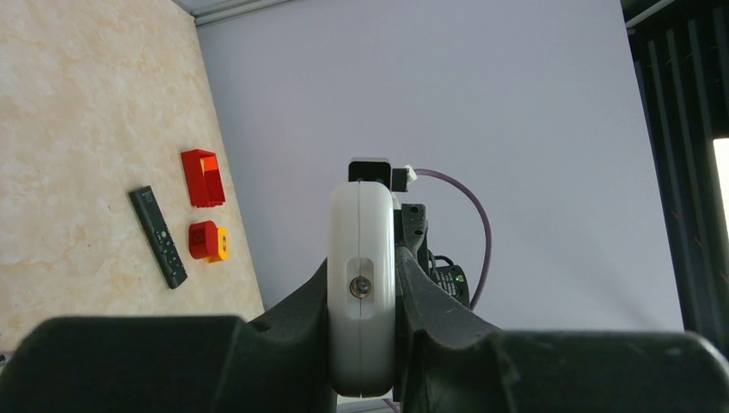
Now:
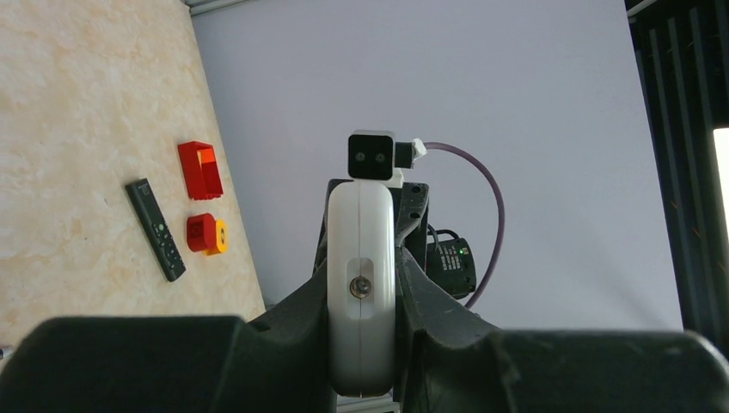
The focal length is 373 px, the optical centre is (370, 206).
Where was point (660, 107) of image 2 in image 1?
[660, 117]
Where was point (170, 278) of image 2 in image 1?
[172, 285]
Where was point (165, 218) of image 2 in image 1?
[167, 225]
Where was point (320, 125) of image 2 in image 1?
[322, 133]
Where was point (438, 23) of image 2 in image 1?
[439, 34]
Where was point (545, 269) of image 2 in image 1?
[546, 278]
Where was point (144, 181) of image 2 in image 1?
[148, 188]
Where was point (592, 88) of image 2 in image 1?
[592, 98]
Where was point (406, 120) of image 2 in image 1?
[407, 129]
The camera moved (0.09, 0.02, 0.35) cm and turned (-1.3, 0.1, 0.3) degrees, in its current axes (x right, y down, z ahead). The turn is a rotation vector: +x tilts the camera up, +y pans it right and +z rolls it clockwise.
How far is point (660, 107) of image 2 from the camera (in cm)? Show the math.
Same point in image 1: (660, 117)
Lens distortion: small
Without the rotation = (660, 117) rotated by (1.3, -0.1, -0.3) degrees = (660, 107)
Disparity in x = 660 − 660 = 0 px, too small to triangulate
Depth by eye ≈ 242.7 cm
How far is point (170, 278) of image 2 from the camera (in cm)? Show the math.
Same point in image 1: (172, 285)
Lens distortion: small
Without the rotation = (172, 285) rotated by (1.3, -0.1, -0.3) degrees = (172, 277)
Disparity in x = 172 − 170 = 2 px, too small to triangulate
Depth by eye ≈ 54.2 cm
